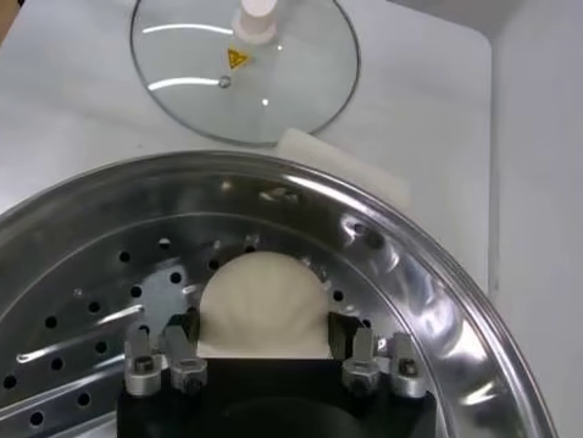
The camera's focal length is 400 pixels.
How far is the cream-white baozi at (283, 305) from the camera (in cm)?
23.7
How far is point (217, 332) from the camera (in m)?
0.23
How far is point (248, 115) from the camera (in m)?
0.46
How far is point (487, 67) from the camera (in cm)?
54.2
